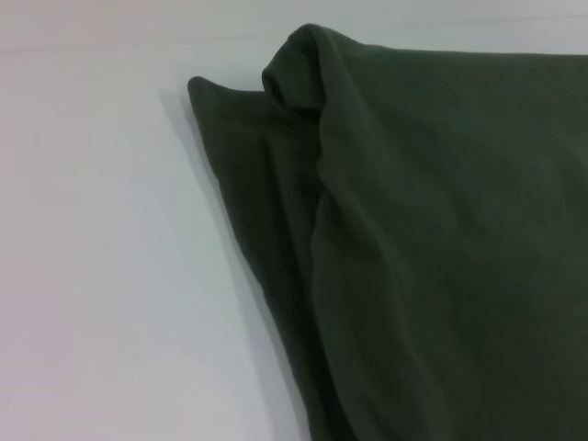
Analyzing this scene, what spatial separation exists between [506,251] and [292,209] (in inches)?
4.02

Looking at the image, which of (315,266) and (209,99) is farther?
(209,99)

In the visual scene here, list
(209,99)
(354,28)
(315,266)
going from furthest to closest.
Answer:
(354,28) → (209,99) → (315,266)

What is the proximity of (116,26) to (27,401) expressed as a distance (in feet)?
0.732

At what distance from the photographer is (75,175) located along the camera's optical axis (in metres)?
0.255

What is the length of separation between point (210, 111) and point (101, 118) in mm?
54

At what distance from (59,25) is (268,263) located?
0.627 ft

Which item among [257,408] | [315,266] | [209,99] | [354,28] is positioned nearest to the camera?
[257,408]

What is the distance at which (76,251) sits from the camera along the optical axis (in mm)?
231

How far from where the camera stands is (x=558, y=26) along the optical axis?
1.428 ft

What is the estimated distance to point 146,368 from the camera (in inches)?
8.08

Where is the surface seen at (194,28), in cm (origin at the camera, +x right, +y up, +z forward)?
(-5.7, 11.9, 34.2)

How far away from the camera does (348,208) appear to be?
0.249 meters

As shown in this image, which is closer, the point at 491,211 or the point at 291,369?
the point at 291,369

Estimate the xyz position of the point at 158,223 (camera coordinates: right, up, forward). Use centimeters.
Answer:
(-5.7, 0.0, 24.7)

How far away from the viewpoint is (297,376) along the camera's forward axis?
0.214 meters

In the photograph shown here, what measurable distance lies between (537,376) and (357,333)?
2.90 inches

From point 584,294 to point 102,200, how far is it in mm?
221

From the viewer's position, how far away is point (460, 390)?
0.214 metres

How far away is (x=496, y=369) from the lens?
0.224 metres

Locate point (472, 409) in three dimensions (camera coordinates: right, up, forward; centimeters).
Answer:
(6.9, -6.9, 21.1)

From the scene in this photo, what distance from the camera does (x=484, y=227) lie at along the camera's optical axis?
0.270 metres

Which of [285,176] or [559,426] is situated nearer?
[559,426]
